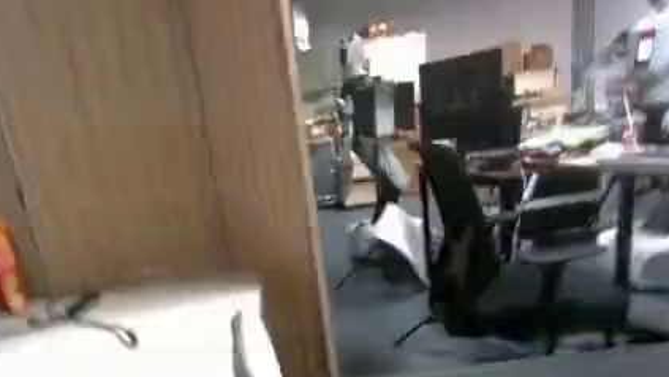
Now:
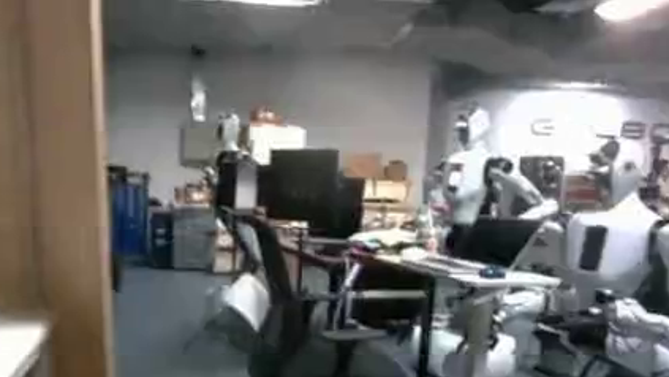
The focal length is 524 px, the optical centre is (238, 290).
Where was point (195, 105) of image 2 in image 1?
[298, 33]
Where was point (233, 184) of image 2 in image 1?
[372, 111]
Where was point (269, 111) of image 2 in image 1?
[383, 22]
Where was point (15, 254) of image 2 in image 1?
[203, 222]
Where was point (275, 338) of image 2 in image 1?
[461, 268]
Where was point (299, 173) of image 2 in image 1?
[456, 84]
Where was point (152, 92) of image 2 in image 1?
hidden
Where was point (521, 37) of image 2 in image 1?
out of view
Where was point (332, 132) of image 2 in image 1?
[459, 29]
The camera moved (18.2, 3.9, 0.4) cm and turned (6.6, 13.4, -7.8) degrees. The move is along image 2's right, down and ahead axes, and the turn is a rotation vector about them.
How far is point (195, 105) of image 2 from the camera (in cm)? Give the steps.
In image 1: (298, 33)
Lens distortion: small
Corrected for the turn = (298, 33) rotated by (-6.6, -13.4, 7.8) degrees = (204, 107)
Shift in x = 204 − 195 = 9 px, too small to triangulate
Depth ≈ 672.3 cm
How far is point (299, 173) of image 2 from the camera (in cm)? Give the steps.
In image 1: (456, 84)
Lens distortion: small
Corrected for the turn = (456, 84) rotated by (-6.6, -13.4, 7.8) degrees = (337, 182)
Shift in x = 337 − 299 = 38 px
Pixels from centre = 337 − 238 = 99 px
Depth = (focal length × move right − pixels from centre × move ahead) ÷ shift = (524 × 18.2 − 99 × 0.4) ÷ 38 = (9536.8 − 39.6) ÷ 38 = 9497.2 ÷ 38 = 249.9 cm
